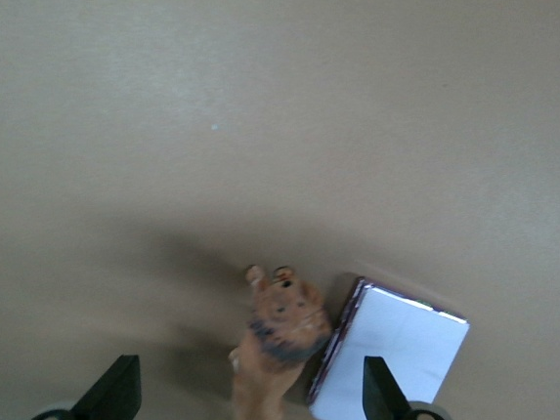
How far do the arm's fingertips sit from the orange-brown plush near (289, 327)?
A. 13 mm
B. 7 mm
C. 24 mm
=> C.
